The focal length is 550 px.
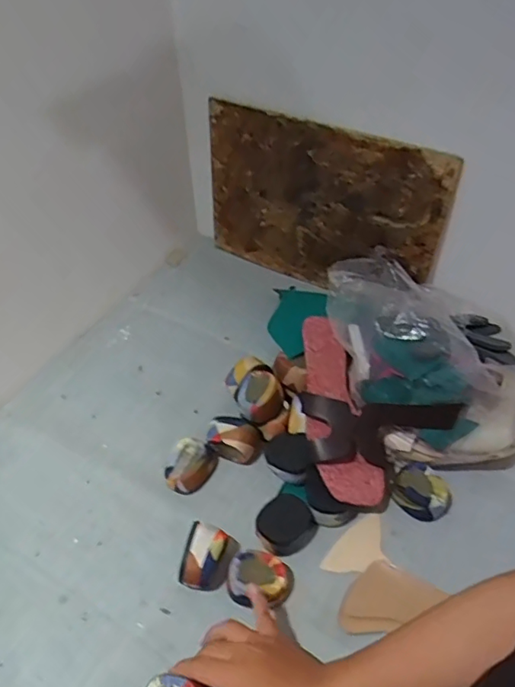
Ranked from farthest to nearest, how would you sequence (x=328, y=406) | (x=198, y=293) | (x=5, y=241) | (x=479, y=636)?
(x=198, y=293)
(x=5, y=241)
(x=328, y=406)
(x=479, y=636)

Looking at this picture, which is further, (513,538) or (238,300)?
(238,300)

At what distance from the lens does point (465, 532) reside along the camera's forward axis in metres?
0.602

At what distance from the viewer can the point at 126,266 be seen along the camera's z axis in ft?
2.880

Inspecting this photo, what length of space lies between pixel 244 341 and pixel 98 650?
42.9 cm

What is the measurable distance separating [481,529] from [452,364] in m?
0.191

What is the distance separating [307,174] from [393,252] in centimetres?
16.2

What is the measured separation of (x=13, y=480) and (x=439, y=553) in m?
0.499

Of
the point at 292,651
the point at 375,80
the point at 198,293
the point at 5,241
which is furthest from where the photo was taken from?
the point at 198,293

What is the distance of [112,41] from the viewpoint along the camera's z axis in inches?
30.31

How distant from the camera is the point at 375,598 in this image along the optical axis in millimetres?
551

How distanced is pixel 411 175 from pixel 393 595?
481mm

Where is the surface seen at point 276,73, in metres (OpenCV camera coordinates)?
(0.023, -0.340, 0.690)

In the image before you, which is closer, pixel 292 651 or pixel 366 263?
pixel 292 651

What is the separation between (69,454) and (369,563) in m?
0.381

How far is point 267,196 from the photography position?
2.728 feet

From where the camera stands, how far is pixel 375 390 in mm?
622

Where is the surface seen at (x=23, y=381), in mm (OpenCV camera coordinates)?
(-319, 52, 748)

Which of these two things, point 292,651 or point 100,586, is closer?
point 292,651

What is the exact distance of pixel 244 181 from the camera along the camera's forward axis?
83.7cm

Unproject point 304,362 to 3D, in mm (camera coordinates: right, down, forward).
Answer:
(59, 23, 687)

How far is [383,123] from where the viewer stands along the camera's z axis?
626 millimetres

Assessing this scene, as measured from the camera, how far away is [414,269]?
30.14 inches
